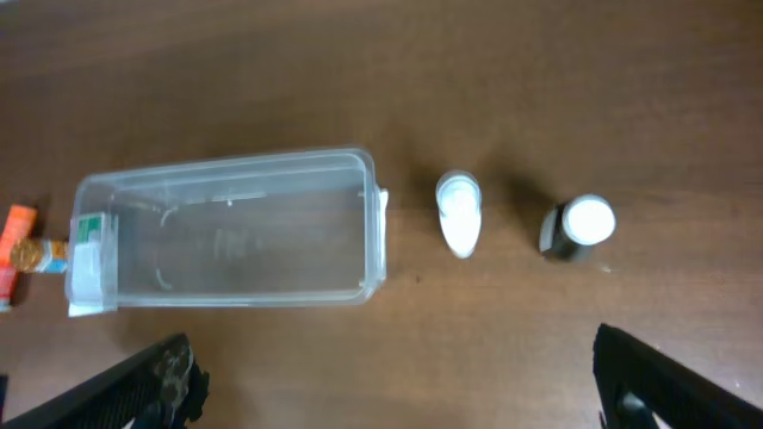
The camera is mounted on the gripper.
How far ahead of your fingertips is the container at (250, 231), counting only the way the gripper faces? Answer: 334 mm
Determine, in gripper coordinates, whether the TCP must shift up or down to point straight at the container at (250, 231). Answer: down
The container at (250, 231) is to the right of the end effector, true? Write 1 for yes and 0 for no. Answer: 0
